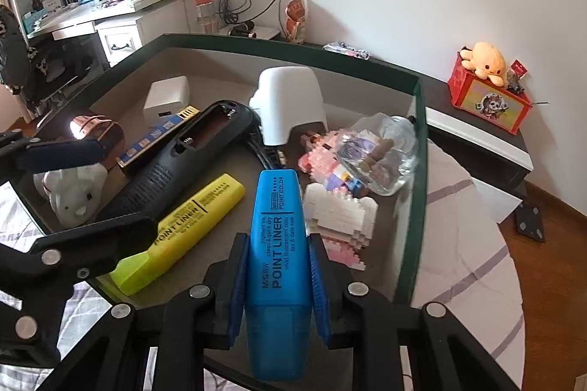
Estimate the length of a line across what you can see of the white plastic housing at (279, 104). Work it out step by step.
Actual size ≈ 5.1 cm
Edges: (256, 114), (320, 88)
Size in the image = √((320 - 256)² + (114 - 88)²) = 69 px
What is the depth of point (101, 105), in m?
0.21
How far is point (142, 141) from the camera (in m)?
0.19
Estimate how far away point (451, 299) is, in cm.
12.5
